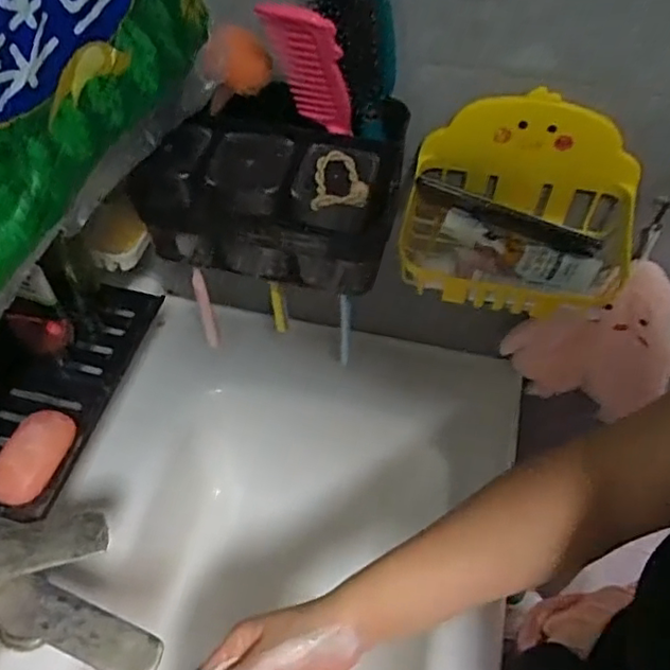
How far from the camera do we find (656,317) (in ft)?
2.113

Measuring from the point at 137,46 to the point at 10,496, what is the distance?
0.354 meters

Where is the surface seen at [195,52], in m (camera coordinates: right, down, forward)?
(-0.094, -0.191, 0.429)

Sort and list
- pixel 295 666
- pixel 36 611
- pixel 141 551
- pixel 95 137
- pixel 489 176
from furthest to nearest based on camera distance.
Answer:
pixel 141 551, pixel 489 176, pixel 36 611, pixel 295 666, pixel 95 137

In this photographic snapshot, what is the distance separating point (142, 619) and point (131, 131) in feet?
1.710

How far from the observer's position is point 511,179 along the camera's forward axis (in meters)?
0.576

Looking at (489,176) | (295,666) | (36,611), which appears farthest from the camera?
(489,176)

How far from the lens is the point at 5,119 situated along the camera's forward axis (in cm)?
31.1

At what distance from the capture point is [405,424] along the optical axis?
75.6cm

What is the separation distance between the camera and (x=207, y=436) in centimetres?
76.6

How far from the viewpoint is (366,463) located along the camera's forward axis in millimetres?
766

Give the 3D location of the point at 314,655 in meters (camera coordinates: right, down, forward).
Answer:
(-0.014, 0.222, 0.439)

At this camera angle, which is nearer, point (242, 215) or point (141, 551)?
point (242, 215)

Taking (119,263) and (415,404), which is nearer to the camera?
(119,263)

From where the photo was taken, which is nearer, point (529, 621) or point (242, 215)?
point (242, 215)

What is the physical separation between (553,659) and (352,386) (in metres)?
0.381

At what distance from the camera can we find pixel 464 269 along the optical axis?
569 millimetres

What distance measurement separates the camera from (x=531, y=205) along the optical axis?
59.4cm

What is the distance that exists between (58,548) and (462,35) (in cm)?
50.0

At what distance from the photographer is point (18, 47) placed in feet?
1.008

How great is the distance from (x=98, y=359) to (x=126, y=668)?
27.5 centimetres

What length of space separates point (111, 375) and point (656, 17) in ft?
1.788

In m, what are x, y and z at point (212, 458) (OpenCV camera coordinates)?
(-0.148, 0.149, 0.765)
